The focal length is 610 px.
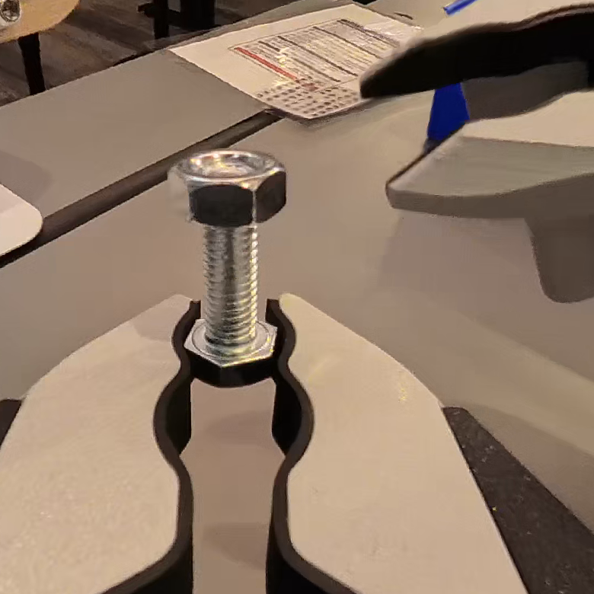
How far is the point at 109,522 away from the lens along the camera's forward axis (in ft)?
0.23

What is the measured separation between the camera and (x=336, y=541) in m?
0.07

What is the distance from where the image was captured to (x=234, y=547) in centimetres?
24.7

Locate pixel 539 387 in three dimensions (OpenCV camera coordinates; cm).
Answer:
(12.8, 5.1, 34.3)

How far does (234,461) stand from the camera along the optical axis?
279 millimetres

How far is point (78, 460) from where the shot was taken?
0.08 metres

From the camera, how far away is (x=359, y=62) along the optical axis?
659mm

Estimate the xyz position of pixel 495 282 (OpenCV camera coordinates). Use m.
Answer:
(0.123, -0.006, 0.409)

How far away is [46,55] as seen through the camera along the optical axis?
235.2cm

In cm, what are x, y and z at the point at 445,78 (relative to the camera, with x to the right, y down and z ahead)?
(4.1, -6.1, 18.6)

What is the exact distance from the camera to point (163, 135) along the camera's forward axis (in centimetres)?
50.4

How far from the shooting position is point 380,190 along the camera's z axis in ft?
1.57
